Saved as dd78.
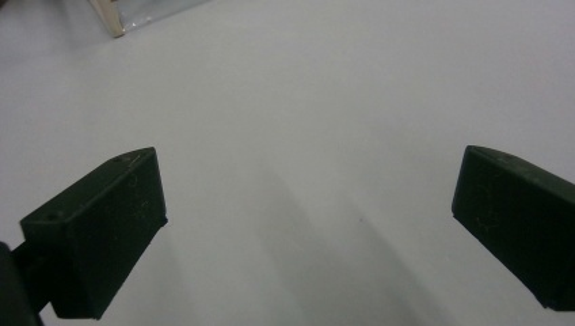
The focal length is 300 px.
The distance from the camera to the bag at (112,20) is 25.4 cm.
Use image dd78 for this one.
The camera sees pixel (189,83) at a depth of 21.8 cm.
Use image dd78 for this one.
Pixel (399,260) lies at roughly 13.0 cm from the camera.
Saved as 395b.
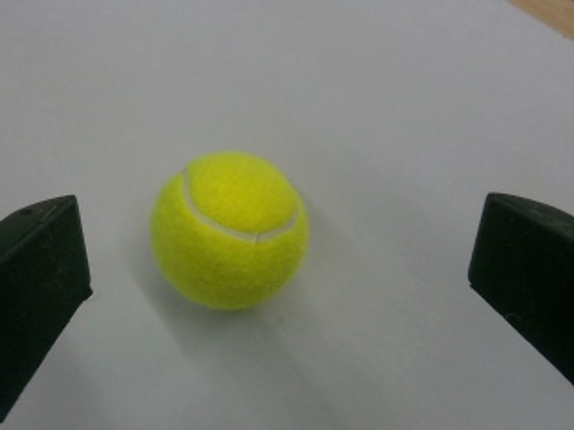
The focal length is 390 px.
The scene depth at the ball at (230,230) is 13.8 cm.
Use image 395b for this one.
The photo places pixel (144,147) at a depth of 22.3 cm.
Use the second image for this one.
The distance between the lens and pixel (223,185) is 14.3 cm.
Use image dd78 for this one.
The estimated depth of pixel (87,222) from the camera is 6.0 cm.
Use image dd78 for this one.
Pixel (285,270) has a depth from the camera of 13.2 cm.
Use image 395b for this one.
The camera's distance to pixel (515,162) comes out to 25.7 cm.
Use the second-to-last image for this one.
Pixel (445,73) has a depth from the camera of 19.9 cm.
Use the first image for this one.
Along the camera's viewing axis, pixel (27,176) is 18.0 cm out.
